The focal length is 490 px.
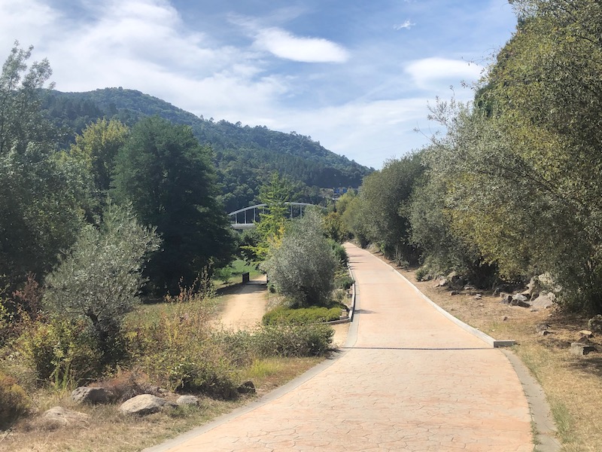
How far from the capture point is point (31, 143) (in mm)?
18672

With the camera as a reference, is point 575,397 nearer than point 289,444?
No

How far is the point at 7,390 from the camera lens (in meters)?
5.82

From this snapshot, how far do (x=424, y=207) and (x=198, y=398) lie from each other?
20126mm

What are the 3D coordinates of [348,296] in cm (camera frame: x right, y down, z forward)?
(229, 338, 2370)

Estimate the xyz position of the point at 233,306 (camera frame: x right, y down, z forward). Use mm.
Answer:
(-3444, 4098, 25234)

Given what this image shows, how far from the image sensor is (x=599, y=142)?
7.93 metres

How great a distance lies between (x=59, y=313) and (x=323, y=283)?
12199 millimetres

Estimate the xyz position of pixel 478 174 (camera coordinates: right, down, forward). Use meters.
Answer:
(3.58, -1.04, 9.96)

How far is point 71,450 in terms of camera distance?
479 centimetres

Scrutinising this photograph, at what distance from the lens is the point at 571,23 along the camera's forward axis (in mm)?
8086

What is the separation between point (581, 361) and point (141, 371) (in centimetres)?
840

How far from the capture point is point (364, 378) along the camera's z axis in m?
9.02

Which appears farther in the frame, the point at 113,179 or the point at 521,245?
the point at 113,179

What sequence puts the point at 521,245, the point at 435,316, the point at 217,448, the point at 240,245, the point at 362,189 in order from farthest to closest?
the point at 362,189
the point at 240,245
the point at 435,316
the point at 521,245
the point at 217,448

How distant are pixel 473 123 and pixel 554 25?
709cm

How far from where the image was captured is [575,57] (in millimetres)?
7961

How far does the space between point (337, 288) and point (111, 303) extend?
14.2 meters

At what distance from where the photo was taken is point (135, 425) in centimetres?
578

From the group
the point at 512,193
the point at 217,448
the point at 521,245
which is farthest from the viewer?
the point at 521,245

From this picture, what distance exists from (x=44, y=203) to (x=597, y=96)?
60.5 feet

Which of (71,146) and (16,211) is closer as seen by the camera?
(16,211)

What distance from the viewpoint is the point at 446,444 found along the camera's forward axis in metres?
5.36
